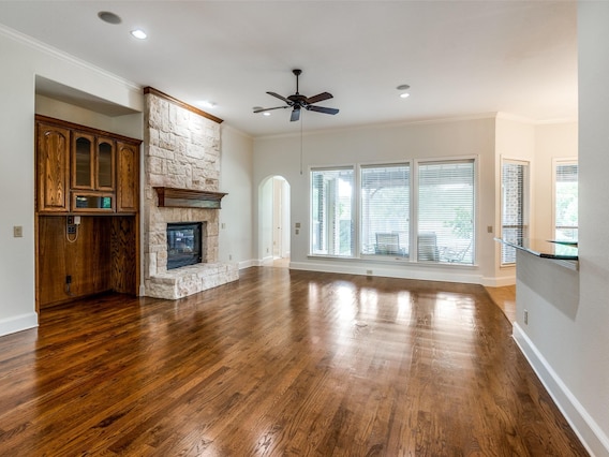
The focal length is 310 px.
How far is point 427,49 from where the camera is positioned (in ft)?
12.2

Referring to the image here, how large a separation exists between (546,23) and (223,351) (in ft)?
14.8

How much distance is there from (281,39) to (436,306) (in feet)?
13.3

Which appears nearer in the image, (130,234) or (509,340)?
(509,340)

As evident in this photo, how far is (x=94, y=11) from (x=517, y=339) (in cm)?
531

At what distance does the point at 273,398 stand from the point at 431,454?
3.39ft

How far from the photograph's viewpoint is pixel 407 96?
5.14m

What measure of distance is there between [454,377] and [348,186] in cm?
508

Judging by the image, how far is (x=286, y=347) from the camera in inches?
123

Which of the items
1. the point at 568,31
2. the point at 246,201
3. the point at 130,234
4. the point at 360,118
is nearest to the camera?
the point at 568,31

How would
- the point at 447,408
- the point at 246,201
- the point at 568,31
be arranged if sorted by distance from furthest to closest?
1. the point at 246,201
2. the point at 568,31
3. the point at 447,408

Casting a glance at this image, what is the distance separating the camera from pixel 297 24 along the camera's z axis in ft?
10.5

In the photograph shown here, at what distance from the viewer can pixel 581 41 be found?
7.26ft

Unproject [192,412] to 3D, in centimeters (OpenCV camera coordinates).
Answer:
(-74, 121, 205)

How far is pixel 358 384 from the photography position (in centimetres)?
246

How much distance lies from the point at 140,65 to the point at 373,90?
131 inches

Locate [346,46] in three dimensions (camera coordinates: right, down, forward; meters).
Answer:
(0.48, -2.08, 3.62)

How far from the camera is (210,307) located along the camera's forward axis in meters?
4.39

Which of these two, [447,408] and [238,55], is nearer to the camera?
[447,408]

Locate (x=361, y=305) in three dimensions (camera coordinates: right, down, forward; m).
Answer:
(0.83, 1.12, 4.66)

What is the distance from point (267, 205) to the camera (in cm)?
847

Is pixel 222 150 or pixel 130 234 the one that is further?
pixel 222 150

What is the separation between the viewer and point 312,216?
7485 mm
